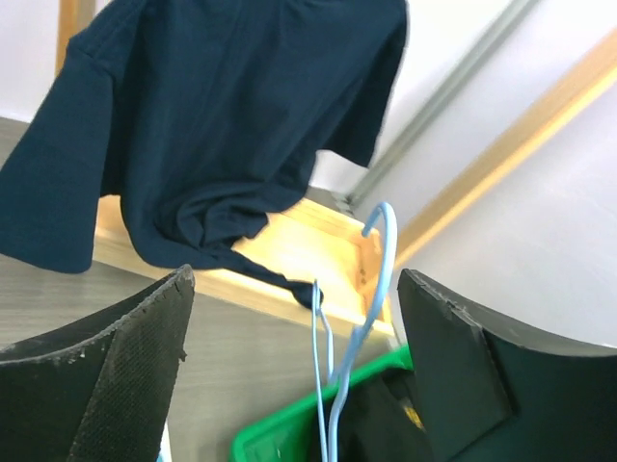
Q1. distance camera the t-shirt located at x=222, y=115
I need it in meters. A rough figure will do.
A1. 0.42 m

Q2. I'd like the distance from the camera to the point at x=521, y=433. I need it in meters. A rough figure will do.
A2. 0.07 m

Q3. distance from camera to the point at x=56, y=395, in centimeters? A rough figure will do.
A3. 7 cm

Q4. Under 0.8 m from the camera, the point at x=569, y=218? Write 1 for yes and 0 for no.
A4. 1

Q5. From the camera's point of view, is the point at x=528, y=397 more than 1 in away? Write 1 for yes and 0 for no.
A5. 1

